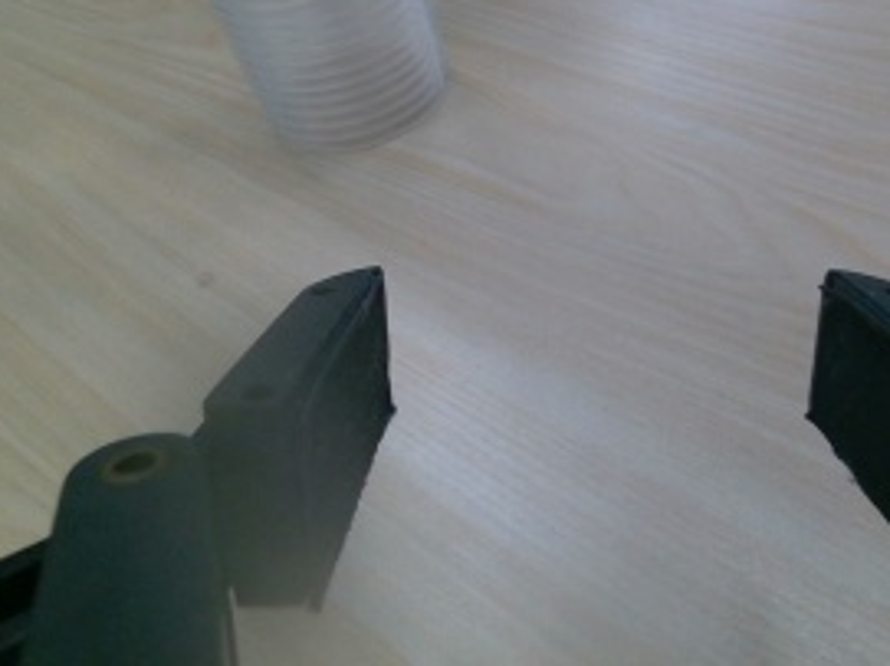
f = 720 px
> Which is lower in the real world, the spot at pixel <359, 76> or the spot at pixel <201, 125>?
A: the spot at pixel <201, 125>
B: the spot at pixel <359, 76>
A
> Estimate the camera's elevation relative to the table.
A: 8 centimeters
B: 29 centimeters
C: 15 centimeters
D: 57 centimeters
C
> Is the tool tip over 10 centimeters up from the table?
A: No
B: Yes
A
